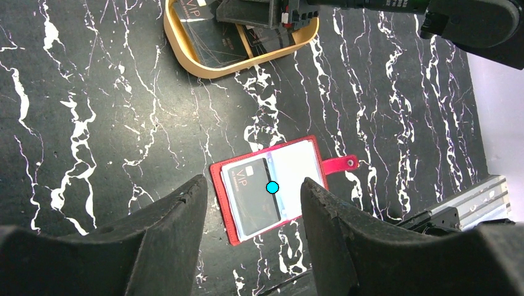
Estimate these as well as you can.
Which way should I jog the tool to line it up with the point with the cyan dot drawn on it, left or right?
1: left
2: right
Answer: 2
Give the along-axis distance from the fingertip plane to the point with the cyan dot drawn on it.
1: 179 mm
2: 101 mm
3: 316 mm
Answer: 2
